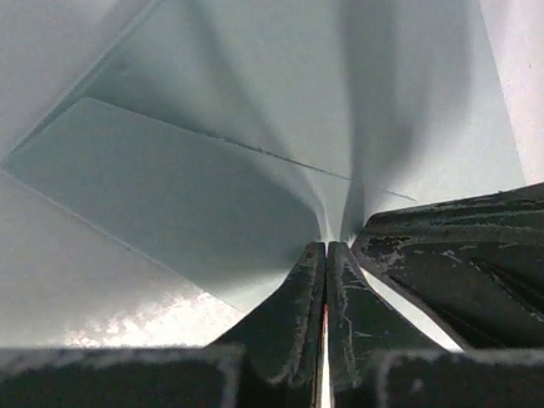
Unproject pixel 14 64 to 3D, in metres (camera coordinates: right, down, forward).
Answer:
(-0.039, -0.022, 0.087)

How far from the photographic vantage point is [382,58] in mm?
140

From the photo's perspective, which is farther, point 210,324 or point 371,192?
point 371,192

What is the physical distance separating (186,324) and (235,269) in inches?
0.70

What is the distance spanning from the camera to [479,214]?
0.462 ft

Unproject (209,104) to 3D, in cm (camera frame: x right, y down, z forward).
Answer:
(-1.3, -2.0, 11.3)

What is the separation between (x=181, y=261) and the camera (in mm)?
127

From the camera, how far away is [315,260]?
126 mm

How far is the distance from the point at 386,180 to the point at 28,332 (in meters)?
0.10

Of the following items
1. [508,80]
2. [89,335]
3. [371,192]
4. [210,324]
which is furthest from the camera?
[508,80]

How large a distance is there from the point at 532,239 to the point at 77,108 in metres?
0.10

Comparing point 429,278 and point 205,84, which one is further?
point 429,278

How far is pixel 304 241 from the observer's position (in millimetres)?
153

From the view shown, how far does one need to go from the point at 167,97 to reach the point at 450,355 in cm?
8.4

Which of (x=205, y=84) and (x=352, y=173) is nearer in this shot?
(x=205, y=84)

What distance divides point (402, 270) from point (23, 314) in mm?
99

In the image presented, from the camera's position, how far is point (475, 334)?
151mm

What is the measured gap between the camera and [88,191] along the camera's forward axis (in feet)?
0.34

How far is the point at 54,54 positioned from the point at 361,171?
0.297 ft

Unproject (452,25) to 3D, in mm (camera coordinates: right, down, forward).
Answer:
(53, -52, 152)

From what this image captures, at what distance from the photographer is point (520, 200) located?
0.454ft

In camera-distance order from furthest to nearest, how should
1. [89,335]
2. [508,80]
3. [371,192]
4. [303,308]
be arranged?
[508,80]
[371,192]
[89,335]
[303,308]

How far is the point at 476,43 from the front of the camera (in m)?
0.16
